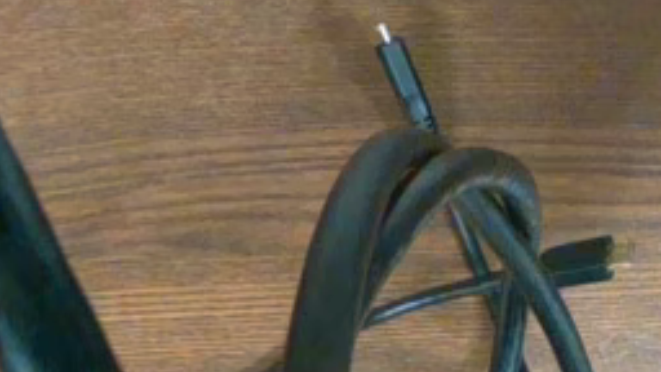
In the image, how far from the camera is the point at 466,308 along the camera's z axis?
0.29 m

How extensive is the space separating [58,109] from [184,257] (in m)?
0.07

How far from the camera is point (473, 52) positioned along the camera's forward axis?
0.32 metres

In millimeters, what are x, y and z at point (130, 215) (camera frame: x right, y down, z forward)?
(-67, 10, 279)

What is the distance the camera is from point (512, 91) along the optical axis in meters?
0.32

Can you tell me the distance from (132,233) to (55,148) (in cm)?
3.9

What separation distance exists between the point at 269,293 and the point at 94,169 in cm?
7.2

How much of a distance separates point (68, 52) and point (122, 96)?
0.078 ft

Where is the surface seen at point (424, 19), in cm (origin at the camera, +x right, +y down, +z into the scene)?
(3.4, -6.0, 31.6)

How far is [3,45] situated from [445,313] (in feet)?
0.58

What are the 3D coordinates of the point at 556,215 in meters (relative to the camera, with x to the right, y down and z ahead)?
(0.082, 0.011, 0.309)

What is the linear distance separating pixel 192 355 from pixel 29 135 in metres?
0.09

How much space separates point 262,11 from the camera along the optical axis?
0.30 metres

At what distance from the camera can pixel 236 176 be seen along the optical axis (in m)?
0.29

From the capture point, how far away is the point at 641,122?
0.32 metres

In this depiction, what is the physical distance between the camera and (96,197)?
0.28 metres

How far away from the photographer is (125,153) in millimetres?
283

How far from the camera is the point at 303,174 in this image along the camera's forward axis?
0.29m
